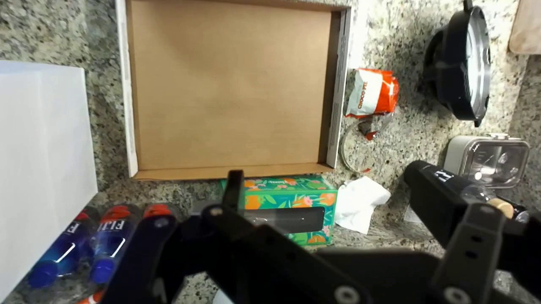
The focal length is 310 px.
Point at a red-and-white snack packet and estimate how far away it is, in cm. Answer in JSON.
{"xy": [367, 93], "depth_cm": 61.6}
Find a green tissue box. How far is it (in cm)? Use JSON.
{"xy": [292, 194], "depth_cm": 58.6}
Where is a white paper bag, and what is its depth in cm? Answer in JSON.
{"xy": [46, 139], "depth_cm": 39.3}
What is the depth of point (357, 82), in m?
0.612
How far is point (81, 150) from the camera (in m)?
0.503
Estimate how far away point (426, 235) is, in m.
0.718
